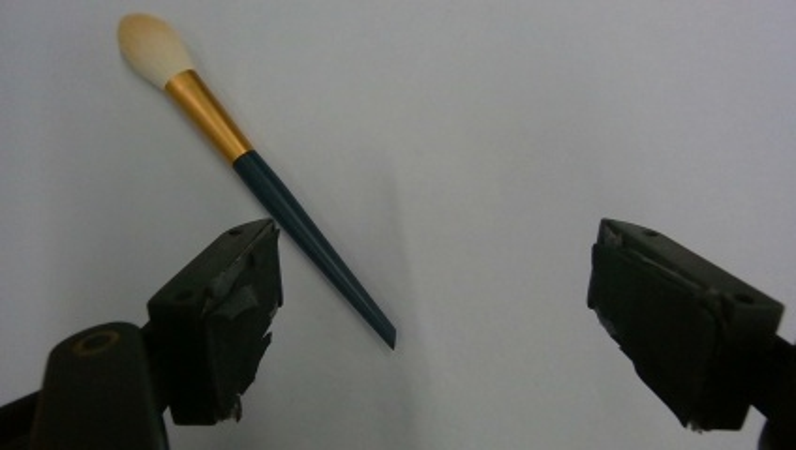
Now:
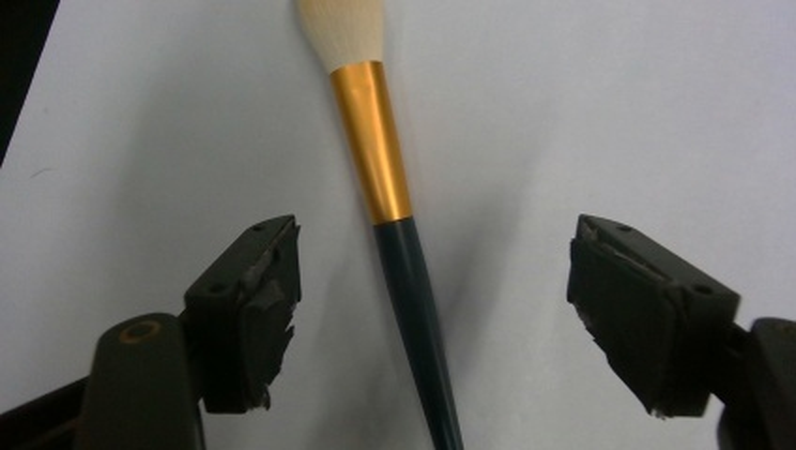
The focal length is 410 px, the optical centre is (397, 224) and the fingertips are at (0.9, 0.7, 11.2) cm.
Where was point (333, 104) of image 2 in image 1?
[176, 108]
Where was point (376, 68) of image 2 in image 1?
[192, 74]
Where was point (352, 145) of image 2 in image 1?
[197, 124]
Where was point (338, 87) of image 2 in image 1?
[173, 94]
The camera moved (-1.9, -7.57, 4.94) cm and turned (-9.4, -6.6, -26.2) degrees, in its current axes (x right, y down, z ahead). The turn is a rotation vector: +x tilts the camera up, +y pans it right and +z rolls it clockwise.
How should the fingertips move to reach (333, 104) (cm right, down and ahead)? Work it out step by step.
Match in image 1: (176, 108)
Lens distortion: small
Without the rotation = (176, 108) rotated by (9.4, 6.6, 26.2) degrees = (307, -40)
Parallax in y = -40 − 104 = -144 px
Pixels from centre = -40 − 224 = -264 px
Depth = (focal length × move down − pixels from centre × move ahead) / parallax = (410 × (-7.57) − (-264) × 4.94) / (-144) = (-3103.7 − (-1304.16)) / (-144) = -1799.54 / (-144) = 12.5 cm
Right of the camera = (x − centre x) × depth / focal length = (333 − 397) × 12.5 / 410 = -2.0 cm
Down from the camera = (y − centre y) × depth / focal length = (104 − 224) × 12.5 / 410 = -3.7 cm
Offset = (right, down, depth) − fingertips = (-2.0, -3.7, 12.5) − (0.9, 0.7, 11.2) = (-2.9, -4.4, 1.3) cm
Between the fingers? no
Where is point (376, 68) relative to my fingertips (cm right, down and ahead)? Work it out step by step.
Match in image 1: (192, 74)
Lens distortion: small
Without the rotation = (192, 74) rotated by (9.4, 6.6, 26.2) degrees = (336, -69)
Parallax in y = -69 − 68 = -137 px
Pixels from centre = -69 − 224 = -293 px
Depth = (focal length × move down − pixels from centre × move ahead) / parallax = (410 × (-7.57) − (-293) × 4.94) / (-137) = (-3103.7 − (-1447.42)) / (-137) = -1656.28 / (-137) = 12.1 cm
Right of the camera = (x − centre x) × depth / focal length = (376 − 397) × 12.1 / 410 = -0.6 cm
Down from the camera = (y − centre y) × depth / focal length = (68 − 224) × 12.1 / 410 = -4.6 cm
Offset = (right, down, depth) − fingertips = (-0.6, -4.6, 12.1) − (0.9, 0.7, 11.2) = (-1.5, -5.3, 0.9) cm
Between the fingers? no
